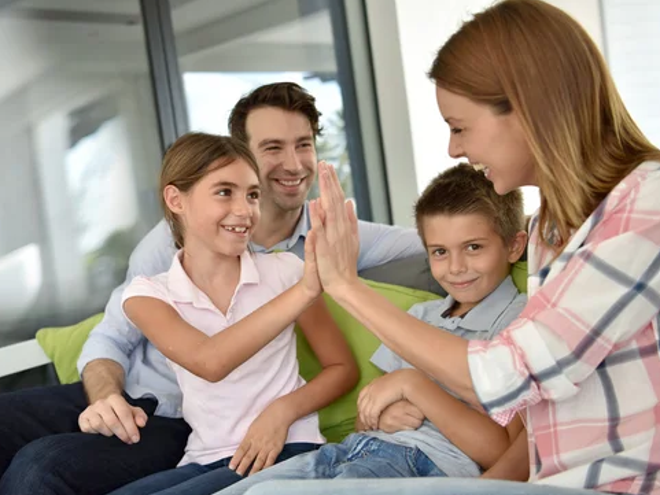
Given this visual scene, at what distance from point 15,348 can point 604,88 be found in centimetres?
175

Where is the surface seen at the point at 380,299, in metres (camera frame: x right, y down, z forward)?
(0.07, 0.08, 1.28)

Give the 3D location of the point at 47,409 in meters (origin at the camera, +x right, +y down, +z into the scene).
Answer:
(-0.63, 0.36, 1.94)

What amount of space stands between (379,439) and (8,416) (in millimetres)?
839

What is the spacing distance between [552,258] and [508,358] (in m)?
0.22

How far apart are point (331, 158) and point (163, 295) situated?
2.41m

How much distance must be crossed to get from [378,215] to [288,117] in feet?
6.25

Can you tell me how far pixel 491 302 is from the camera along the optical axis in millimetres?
1687

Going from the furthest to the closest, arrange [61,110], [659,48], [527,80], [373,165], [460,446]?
1. [659,48]
2. [373,165]
3. [61,110]
4. [460,446]
5. [527,80]

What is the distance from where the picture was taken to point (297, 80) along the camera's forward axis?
4012mm

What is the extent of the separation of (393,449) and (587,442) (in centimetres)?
47

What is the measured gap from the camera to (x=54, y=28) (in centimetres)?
313

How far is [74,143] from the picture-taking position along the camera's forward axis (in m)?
3.16

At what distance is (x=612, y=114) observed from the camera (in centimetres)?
119

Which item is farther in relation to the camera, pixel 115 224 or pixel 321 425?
pixel 115 224

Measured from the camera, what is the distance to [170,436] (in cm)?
183

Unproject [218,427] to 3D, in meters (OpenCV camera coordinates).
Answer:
(-0.22, 0.35, 1.73)

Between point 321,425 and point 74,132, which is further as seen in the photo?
point 74,132

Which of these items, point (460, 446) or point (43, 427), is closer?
point (460, 446)

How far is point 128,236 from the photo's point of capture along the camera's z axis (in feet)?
10.8

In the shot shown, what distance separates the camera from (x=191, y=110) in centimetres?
354

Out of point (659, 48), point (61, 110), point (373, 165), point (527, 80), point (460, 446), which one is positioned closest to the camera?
point (527, 80)

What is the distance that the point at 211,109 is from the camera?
11.9 ft
